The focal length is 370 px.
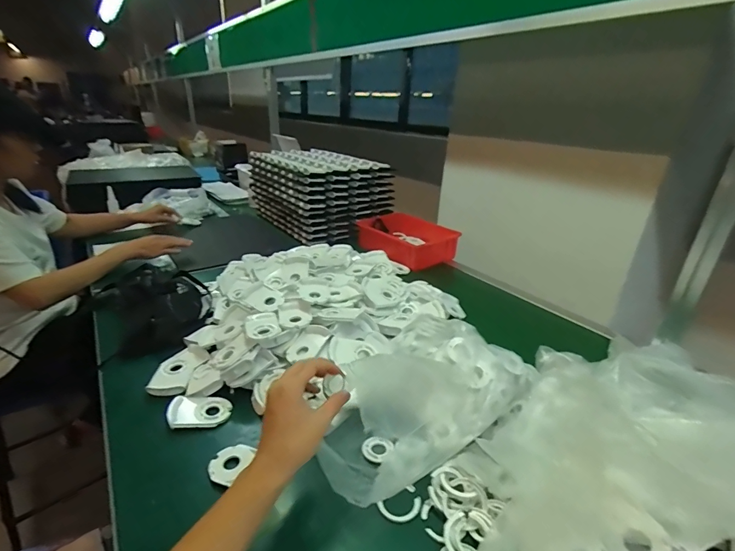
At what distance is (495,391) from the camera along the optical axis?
548 mm

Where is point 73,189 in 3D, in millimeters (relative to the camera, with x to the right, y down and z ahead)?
(-1196, -350, 1521)

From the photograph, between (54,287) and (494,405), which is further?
(54,287)

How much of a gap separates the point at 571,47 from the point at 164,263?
4.982 feet

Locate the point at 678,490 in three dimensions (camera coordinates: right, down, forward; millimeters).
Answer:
(332, 230, 400)

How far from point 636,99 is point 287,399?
62.07 inches

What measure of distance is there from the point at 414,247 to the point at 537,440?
72.2 centimetres

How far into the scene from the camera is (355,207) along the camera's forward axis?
136.0 centimetres

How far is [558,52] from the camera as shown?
4.340 ft

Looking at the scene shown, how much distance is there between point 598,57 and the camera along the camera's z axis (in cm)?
128.5

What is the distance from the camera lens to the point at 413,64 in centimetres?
247.3

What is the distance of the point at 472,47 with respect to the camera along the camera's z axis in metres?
1.387

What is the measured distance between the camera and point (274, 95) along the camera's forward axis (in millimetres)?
2103

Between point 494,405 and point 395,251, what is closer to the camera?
point 494,405

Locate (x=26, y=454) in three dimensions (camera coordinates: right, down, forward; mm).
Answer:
(-1273, 668, 1398)

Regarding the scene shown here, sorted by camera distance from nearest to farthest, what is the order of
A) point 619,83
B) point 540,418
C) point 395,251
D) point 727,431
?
1. point 727,431
2. point 540,418
3. point 395,251
4. point 619,83

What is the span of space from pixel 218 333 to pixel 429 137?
2.297 m

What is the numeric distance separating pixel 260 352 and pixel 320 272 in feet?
0.866

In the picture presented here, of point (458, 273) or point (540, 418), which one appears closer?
point (540, 418)

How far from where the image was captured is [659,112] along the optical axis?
1305 mm

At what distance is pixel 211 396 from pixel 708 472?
639mm

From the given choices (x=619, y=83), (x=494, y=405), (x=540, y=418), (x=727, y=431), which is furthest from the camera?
(x=619, y=83)

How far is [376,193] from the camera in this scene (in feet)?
4.543
